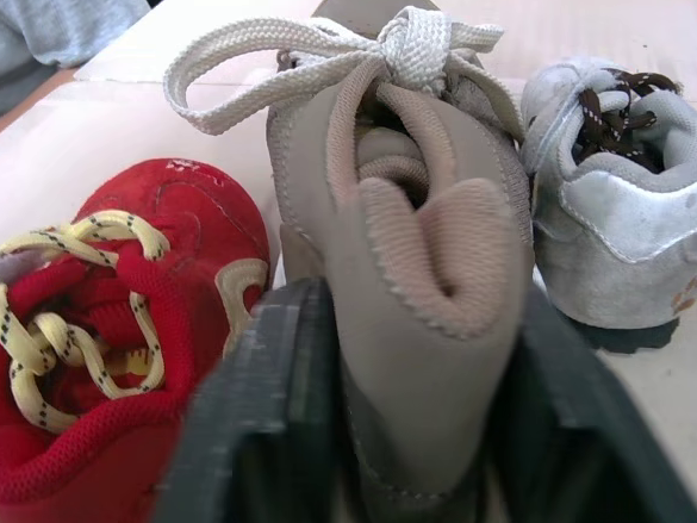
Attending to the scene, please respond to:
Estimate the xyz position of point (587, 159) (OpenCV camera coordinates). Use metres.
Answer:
(0.075, -0.032, 0.146)

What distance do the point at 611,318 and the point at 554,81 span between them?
0.089m

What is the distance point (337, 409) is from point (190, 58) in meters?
0.086

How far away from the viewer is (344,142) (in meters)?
0.081

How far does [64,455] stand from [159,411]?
0.69 inches

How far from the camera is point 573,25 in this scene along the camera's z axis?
0.335m

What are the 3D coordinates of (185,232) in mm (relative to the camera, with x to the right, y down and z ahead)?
(-52, -9, 151)

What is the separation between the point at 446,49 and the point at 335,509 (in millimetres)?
93

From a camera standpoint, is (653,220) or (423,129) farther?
(653,220)

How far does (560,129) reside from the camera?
0.160 m

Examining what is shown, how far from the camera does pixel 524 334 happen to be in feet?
0.199

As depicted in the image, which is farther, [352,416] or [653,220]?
[653,220]

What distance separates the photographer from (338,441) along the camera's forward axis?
0.201 feet

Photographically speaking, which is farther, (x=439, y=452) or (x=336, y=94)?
(x=336, y=94)

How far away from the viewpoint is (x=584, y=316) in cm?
15.4

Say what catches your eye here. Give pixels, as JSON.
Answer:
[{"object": "little red shoe", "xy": [95, 324]}]

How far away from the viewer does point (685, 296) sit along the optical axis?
145mm

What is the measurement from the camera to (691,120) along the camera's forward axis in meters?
0.151
